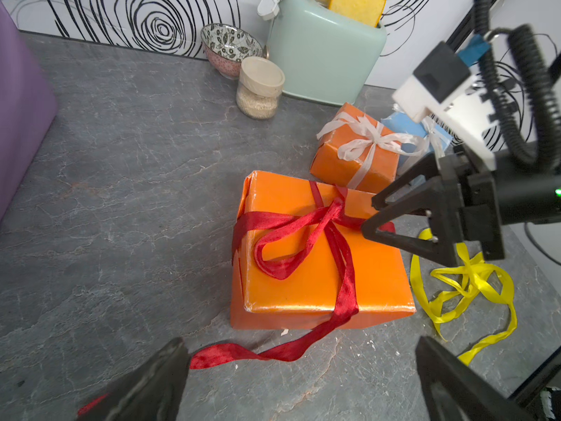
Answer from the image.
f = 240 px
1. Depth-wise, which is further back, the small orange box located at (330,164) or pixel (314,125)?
Pixel (314,125)
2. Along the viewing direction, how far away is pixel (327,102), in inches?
Approx. 21.2 in
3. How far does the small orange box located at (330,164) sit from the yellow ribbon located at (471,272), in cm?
Approx. 32.5 cm
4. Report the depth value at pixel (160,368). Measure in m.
Approx. 0.080 m
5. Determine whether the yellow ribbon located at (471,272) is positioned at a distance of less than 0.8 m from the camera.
Yes
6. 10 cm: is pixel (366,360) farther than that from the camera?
Yes
